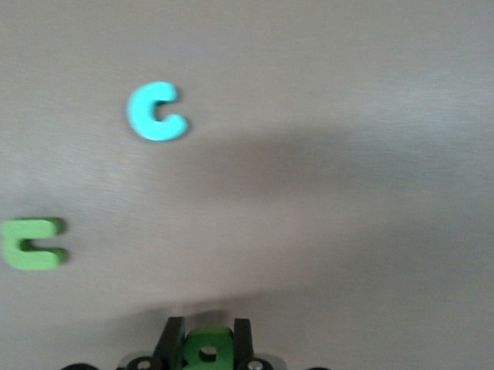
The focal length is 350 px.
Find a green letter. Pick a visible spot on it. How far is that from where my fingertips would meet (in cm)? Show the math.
Where the fingertips would meet: pixel (208, 348), depth ≈ 16.4 cm
Green letter: pixel (32, 243), depth ≈ 16.6 cm
Ahead = object depth − fingertip depth = 16.6 − 16.4 = 0.2 cm
Right of the fingertips ≈ -8.4 cm
Down from the fingertips ≈ -4.9 cm
Distance = √(ahead² + right² + down²) = √(0.2² + (-8.4)² + (-4.9)²) = 9.7 cm
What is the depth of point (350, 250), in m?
0.17
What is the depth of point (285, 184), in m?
0.17
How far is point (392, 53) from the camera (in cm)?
15.9
